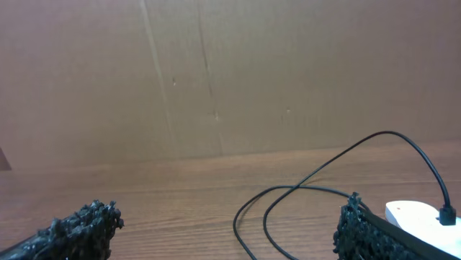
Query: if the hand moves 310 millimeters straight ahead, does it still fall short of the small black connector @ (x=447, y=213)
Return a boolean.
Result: False
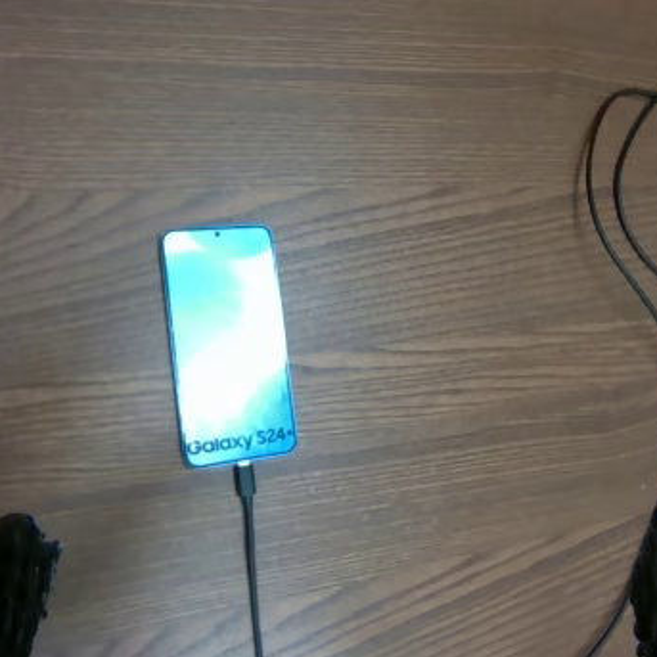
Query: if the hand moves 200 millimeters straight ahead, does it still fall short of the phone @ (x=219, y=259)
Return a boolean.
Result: True
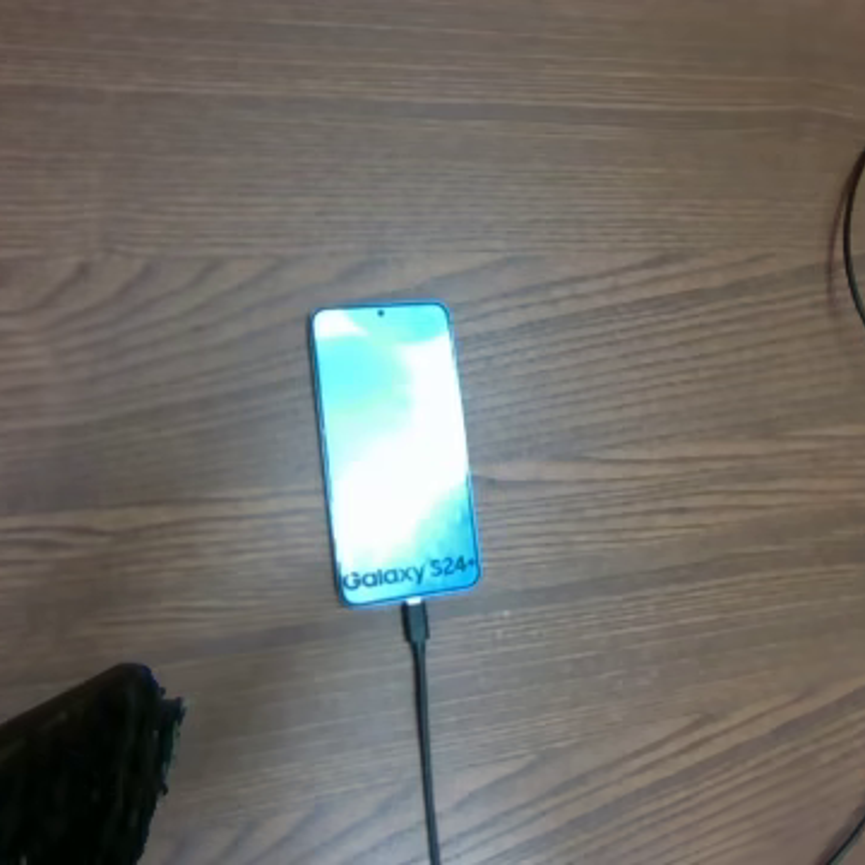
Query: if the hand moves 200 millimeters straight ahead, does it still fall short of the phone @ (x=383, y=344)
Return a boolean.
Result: True
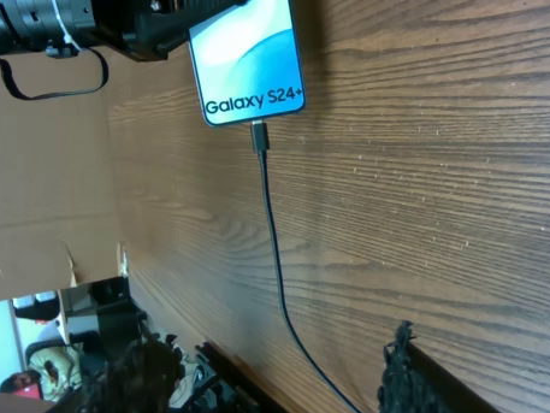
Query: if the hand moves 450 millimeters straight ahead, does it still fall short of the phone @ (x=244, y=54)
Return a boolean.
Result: False
